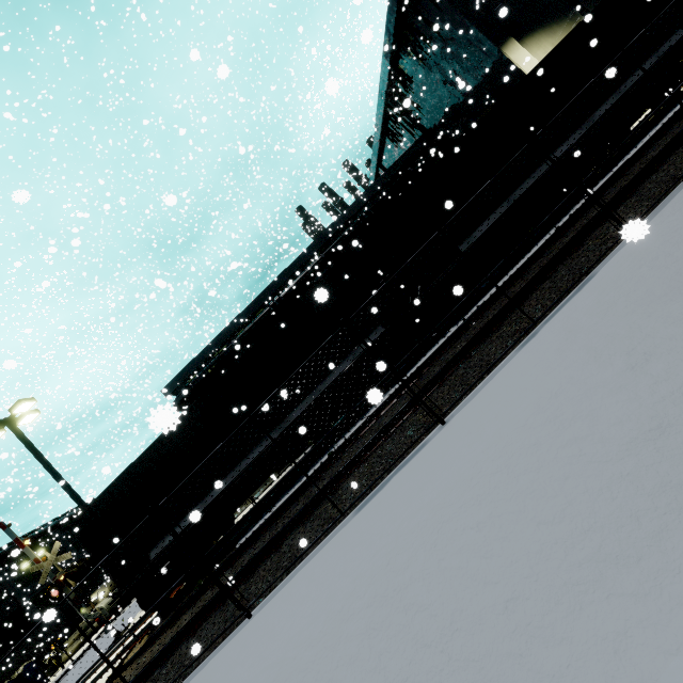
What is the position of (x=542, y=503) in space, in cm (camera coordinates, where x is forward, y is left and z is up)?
(266, -157, -126)

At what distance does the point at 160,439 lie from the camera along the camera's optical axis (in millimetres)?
10812

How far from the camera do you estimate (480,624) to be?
2375mm

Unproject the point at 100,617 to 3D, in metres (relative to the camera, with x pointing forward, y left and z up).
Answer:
(15.06, 10.61, -12.17)

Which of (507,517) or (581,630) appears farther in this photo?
(507,517)

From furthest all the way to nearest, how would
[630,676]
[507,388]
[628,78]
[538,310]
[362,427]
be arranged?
[628,78] > [362,427] > [538,310] > [507,388] > [630,676]

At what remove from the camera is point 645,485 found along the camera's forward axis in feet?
7.53

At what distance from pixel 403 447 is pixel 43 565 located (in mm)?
19353

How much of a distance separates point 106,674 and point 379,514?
40.3ft

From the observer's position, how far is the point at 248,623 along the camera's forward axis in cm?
504

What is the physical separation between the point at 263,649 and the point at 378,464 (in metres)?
2.81

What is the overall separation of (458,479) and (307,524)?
360 centimetres

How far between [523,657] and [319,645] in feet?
6.42

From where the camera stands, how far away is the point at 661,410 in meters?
2.55

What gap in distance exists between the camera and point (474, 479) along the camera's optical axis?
334cm

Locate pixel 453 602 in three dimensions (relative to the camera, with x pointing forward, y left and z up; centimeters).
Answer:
(261, -85, -199)

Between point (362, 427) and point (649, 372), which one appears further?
point (362, 427)

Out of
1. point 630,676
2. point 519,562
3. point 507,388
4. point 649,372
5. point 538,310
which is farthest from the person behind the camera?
point 538,310

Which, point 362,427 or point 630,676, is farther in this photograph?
point 362,427

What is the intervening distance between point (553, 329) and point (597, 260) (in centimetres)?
150

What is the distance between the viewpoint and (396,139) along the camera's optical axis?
33.3 m

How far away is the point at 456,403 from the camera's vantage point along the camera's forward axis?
5391 mm

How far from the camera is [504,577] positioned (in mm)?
2484
